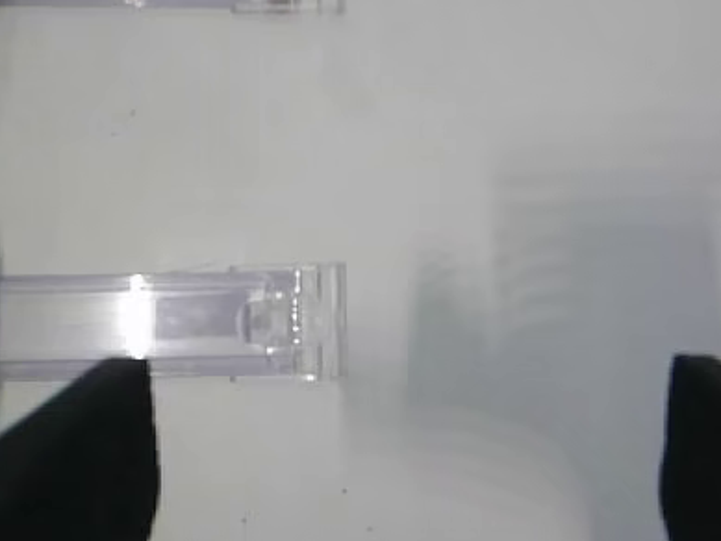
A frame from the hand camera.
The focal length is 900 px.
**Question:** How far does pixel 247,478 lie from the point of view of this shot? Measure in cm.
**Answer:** 30.7

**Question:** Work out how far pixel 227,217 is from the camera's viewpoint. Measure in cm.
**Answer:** 30.7

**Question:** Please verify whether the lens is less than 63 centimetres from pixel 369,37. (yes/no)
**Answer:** yes

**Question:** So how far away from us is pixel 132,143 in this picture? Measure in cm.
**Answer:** 30.7

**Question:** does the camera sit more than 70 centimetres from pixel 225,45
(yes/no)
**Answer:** no

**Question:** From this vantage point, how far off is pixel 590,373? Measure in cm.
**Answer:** 30.5

